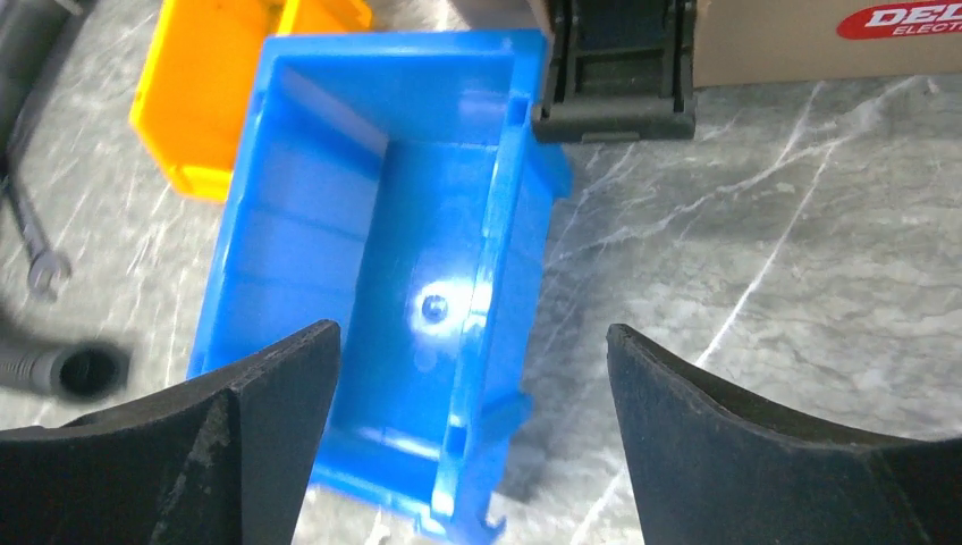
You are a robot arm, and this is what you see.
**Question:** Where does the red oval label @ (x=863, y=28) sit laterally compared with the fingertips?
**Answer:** Right by 6.6 inches.

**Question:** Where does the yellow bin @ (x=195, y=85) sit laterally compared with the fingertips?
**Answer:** Left by 8.4 inches.

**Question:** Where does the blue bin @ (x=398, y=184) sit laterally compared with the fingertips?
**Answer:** Left by 2.3 inches.

